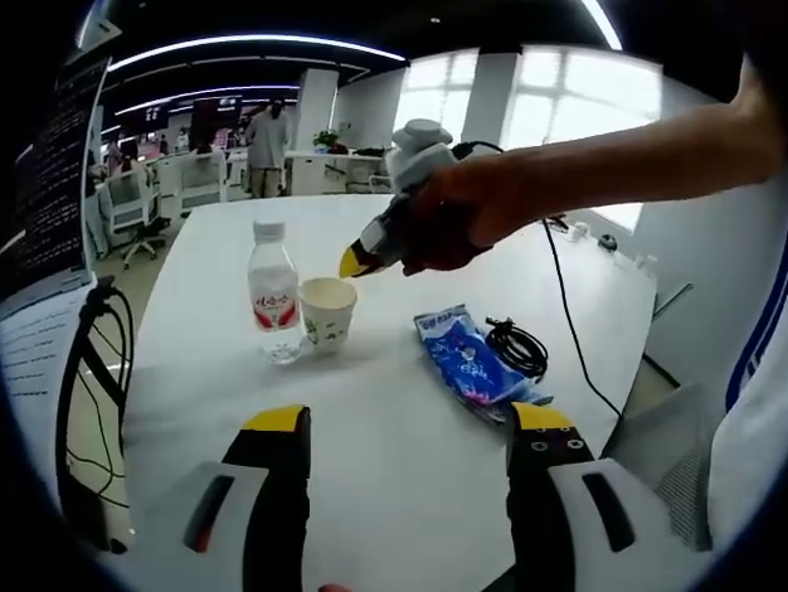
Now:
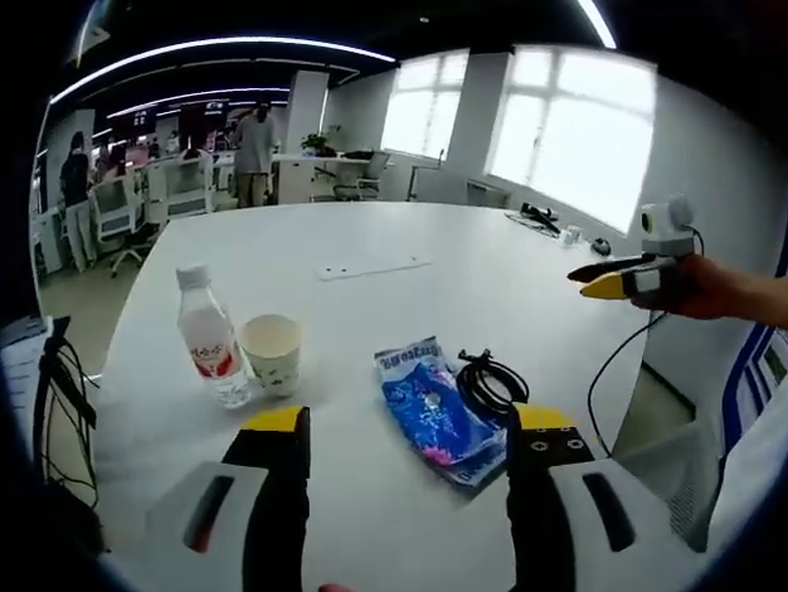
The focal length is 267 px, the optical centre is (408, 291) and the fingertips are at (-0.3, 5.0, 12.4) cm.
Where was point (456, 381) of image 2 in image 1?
[485, 341]
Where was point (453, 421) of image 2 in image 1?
[487, 371]
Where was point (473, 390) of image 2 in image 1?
[501, 350]
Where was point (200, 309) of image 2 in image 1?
[271, 261]
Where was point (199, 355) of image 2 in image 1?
[265, 305]
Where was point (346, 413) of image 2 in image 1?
[390, 368]
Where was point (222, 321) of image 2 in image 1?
[291, 273]
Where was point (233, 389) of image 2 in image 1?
[284, 346]
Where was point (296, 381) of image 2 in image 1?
[345, 338]
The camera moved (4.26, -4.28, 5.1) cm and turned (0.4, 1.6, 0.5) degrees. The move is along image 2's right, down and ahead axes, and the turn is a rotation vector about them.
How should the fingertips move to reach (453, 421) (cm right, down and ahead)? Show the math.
Match in image 1: (487, 371)
Lens distortion: too large to triangulate
Depth by eye ≈ 26.5 cm
Right of the camera ≈ 5.0 cm
Down from the camera ≈ 14.2 cm
From the fingertips = (right, down, depth) - fingertips = (5.0, 14.2, 26.5) - (-0.3, 5.0, 12.4) = (5.3, 9.2, 14.1) cm
Between the fingers? no
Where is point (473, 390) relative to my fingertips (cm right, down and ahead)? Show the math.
Match in image 1: (501, 350)
Lens distortion: too large to triangulate
Depth by eye ≈ 31.6 cm
Right of the camera ≈ 8.4 cm
Down from the camera ≈ 12.6 cm
From the fingertips = (right, down, depth) - fingertips = (8.4, 12.6, 31.6) - (-0.3, 5.0, 12.4) = (8.7, 7.6, 19.2) cm
Between the fingers? no
